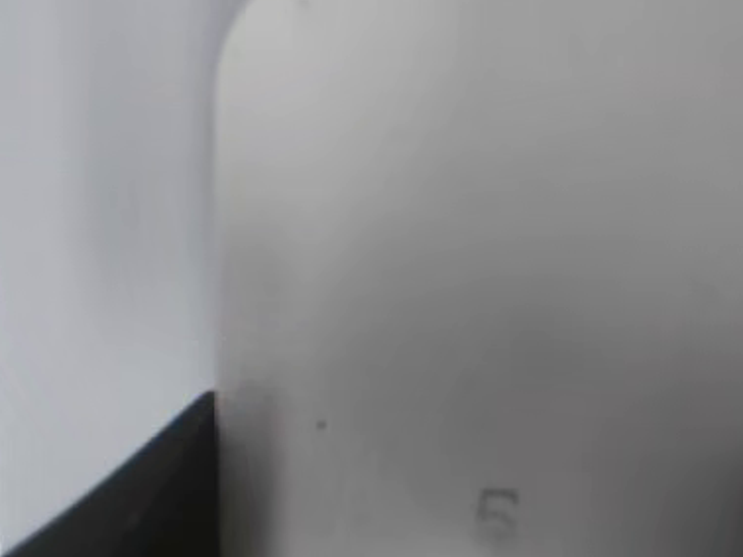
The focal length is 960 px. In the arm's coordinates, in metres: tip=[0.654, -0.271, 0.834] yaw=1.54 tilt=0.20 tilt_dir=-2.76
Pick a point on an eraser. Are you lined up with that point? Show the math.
Eraser: at (508, 304)
Going straight down, the gripper lands at: (492, 449)
Error right in the image ≈ 0.002 m
Error up in the image ≈ 0.024 m
Image right, in the arm's axes = (cos(yaw), sin(yaw)) = (cos(1.54), sin(1.54)) = (0.031, 1.000)
Image up, in the arm's axes = (-sin(yaw), cos(yaw)) = (-1.000, 0.031)
Move = error right × image right + error up × image up = 0.002 × (0.031, 1.000) + 0.024 × (-1.000, 0.031) = (-0.024, 0.003) m
Goal = tip + move = (0.654, -0.271) + (-0.024, 0.003) = (0.630, -0.268) m
Length of the move = √((-0.024)² + 0.003²) = 0.024 m
Lined up (within 0.02 m)? 0.024 ≥ 0.02, so no
